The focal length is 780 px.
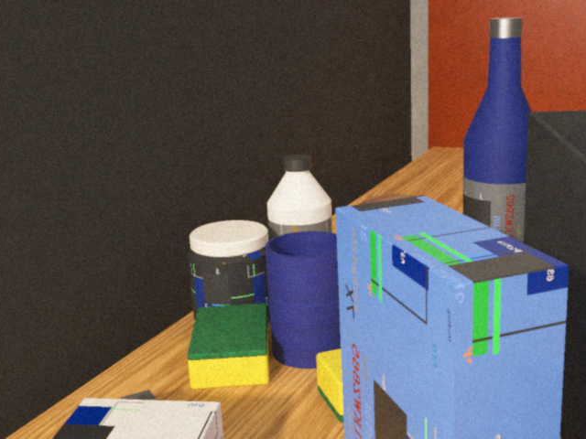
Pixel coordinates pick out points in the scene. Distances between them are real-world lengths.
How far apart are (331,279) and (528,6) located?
100.9 cm

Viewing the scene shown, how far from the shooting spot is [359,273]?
468 millimetres

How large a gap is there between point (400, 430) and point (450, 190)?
896mm

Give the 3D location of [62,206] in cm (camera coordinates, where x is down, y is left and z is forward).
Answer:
(-1.3, 22.0, 74.5)

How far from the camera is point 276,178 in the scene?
1133mm

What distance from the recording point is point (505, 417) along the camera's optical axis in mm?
385

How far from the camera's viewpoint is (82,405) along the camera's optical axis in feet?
1.788

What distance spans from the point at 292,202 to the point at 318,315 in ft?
0.522

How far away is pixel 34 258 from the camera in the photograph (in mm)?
717

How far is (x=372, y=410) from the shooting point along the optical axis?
1.574 ft

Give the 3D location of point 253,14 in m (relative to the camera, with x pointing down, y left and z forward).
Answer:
(-0.274, 0.053, 1.035)

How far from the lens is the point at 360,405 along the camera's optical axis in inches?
19.65

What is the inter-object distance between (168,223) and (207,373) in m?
0.263

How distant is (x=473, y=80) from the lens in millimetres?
1574

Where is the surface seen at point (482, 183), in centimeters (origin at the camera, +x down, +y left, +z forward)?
(-3.5, -18.1, 74.0)

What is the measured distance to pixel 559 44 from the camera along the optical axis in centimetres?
148.2
